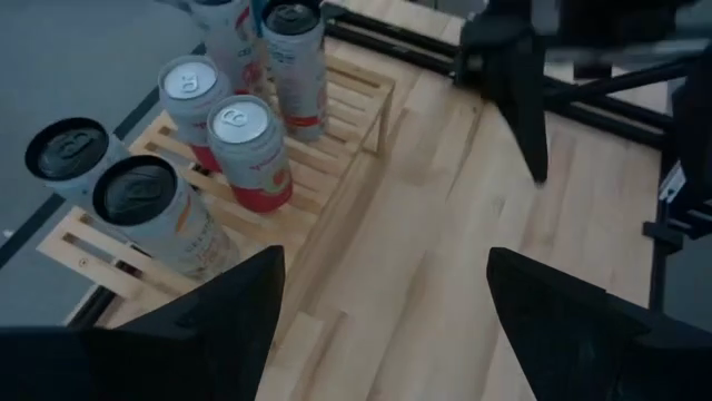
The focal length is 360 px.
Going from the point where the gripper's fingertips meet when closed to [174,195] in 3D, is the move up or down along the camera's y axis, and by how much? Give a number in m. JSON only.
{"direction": "up", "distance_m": 0.025}

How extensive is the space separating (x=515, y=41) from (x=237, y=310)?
0.21 meters

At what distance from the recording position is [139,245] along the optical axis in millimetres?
252

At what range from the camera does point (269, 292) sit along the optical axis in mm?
91

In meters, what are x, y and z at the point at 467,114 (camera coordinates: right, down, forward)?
(0.211, -0.172, 0.692)

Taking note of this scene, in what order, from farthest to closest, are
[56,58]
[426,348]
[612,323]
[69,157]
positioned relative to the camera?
[56,58] → [426,348] → [69,157] → [612,323]

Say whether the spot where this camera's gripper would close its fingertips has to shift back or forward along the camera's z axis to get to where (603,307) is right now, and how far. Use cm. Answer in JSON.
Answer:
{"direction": "back", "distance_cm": 4.2}

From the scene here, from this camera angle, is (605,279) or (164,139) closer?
(164,139)

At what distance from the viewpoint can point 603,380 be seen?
6.4cm

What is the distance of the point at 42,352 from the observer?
0.04 metres

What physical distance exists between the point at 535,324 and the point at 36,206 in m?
1.99

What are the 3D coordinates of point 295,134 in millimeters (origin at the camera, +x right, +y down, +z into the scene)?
(-76, -84, 434)

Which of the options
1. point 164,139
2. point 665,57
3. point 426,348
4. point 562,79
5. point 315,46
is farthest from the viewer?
point 562,79

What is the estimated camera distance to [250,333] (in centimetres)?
8.0

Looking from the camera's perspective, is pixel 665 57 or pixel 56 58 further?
pixel 56 58

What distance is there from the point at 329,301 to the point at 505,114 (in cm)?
37.5

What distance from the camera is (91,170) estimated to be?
0.25 m

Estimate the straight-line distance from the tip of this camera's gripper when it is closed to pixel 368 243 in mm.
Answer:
459

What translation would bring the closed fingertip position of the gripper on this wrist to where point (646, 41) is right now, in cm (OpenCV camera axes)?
(15.9, -11.4, 10.0)

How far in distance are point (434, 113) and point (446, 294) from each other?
1.137 feet

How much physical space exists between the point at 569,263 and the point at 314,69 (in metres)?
0.49

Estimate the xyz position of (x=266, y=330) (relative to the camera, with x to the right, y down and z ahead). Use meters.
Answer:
(-0.023, 0.032, 0.090)

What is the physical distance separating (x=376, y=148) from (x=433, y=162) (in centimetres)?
10.3

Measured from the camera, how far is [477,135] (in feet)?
2.20

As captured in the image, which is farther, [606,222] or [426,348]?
[606,222]

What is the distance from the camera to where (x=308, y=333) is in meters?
0.50

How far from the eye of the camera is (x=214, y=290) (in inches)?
2.91
